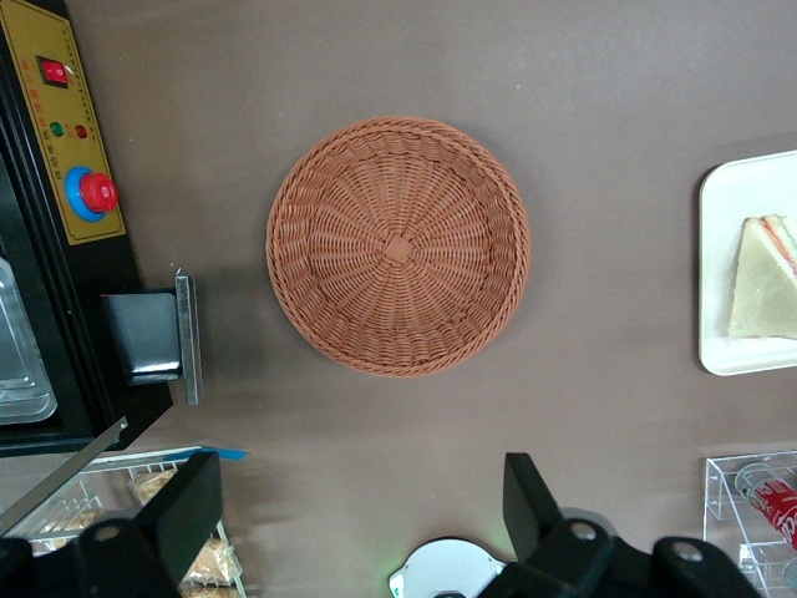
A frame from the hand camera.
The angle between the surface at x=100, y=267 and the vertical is 5°.
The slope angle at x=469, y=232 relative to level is 2°.
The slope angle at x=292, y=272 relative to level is 57°.
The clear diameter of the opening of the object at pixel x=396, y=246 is 0.27 m.
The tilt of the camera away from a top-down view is 18°.
